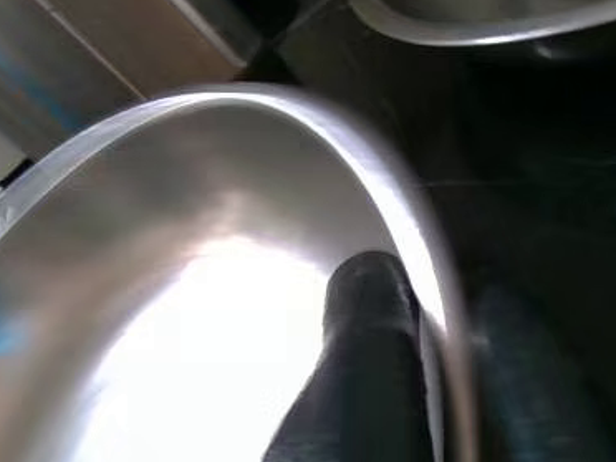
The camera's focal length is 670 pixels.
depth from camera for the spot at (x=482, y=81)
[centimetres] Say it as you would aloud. seventeen centimetres
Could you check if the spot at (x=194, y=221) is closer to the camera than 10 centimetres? no
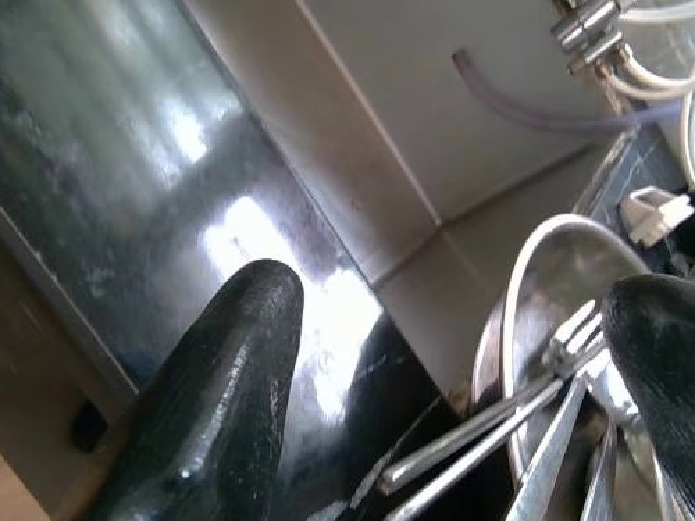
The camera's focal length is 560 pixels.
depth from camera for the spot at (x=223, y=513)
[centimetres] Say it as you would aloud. six centimetres
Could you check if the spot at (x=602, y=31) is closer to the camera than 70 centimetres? yes
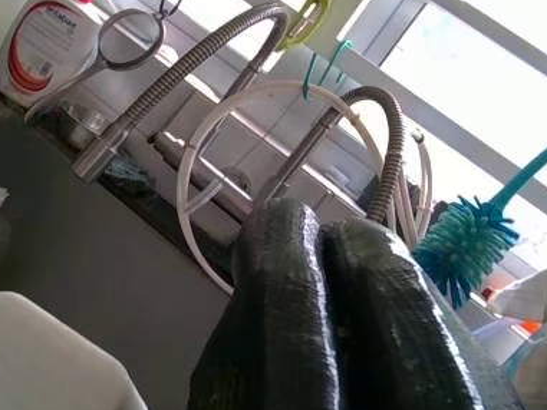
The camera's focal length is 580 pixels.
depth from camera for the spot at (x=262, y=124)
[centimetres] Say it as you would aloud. sixty-five centimetres
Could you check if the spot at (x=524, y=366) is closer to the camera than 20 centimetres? no
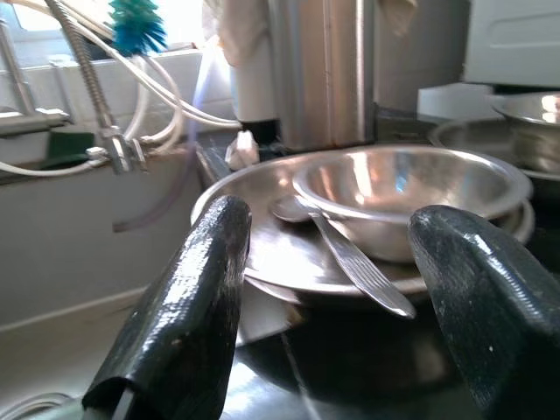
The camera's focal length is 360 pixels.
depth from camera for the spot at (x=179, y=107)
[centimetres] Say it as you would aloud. forty-three centimetres
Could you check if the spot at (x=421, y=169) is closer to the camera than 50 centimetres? yes
